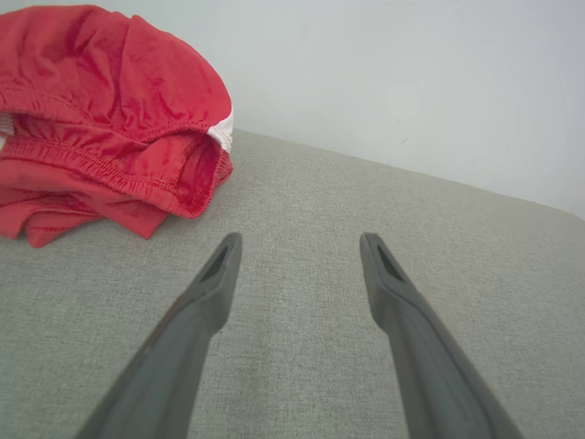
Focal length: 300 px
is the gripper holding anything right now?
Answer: no, it's empty
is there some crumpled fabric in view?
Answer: yes
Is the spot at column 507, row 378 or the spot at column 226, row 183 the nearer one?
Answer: The spot at column 507, row 378
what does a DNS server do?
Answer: turns domain names into IP addresses
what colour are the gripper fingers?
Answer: dark grey
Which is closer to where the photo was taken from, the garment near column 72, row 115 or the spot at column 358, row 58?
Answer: The garment near column 72, row 115
